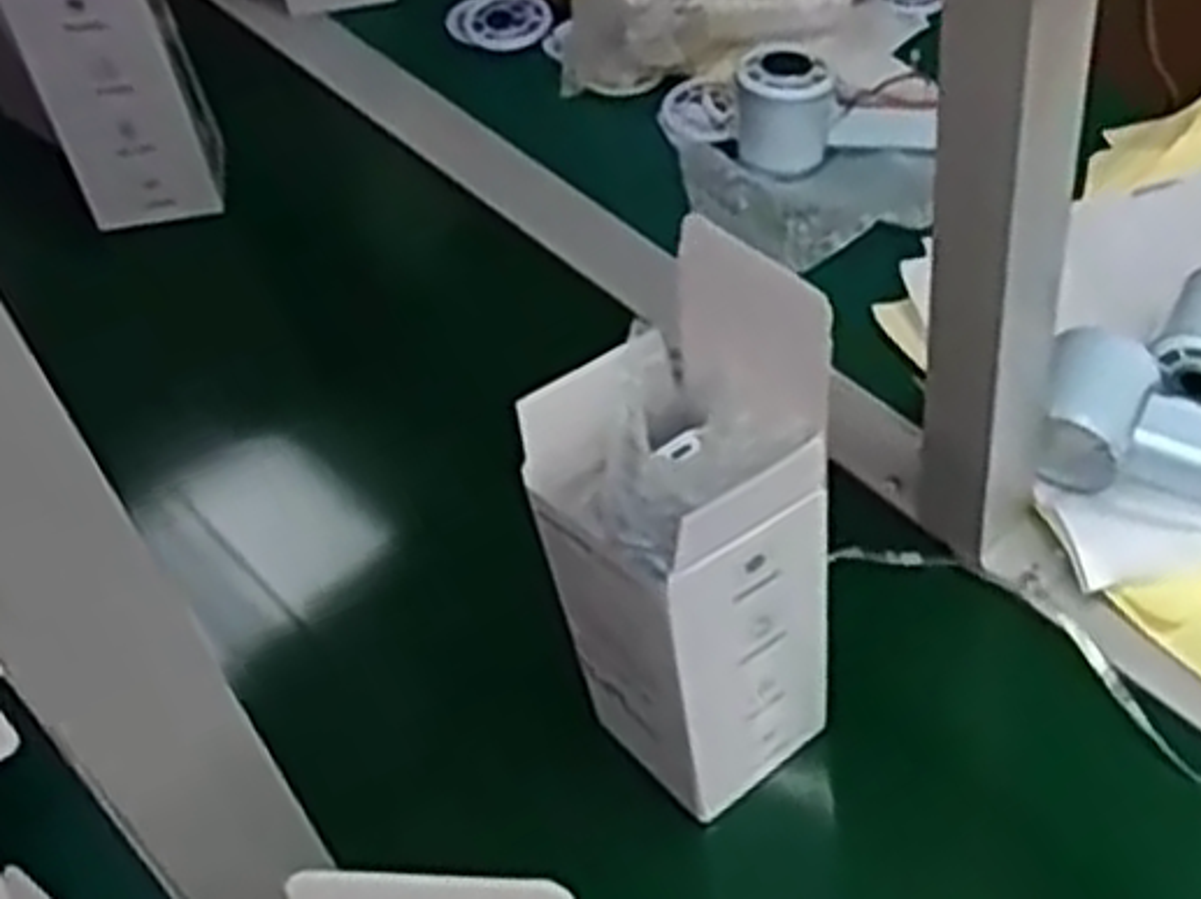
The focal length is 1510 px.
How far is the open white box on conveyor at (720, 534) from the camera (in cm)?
56.4
